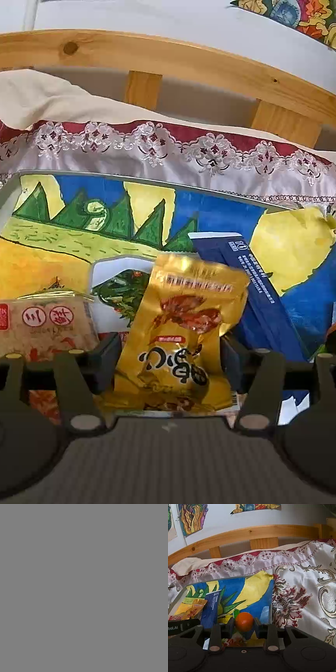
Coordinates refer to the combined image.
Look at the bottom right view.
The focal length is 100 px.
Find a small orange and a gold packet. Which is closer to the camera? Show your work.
Small orange: at (244, 621), depth ~ 13.4 cm
Gold packet: at (196, 609), depth ~ 20.4 cm
Compare the depths: 13.4 < 20.4
Closer to the camera: small orange
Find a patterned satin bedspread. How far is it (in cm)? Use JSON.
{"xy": [309, 590], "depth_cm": 19.7}
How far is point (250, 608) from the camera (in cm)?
24.0
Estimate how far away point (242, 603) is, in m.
0.264
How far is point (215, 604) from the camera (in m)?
0.204
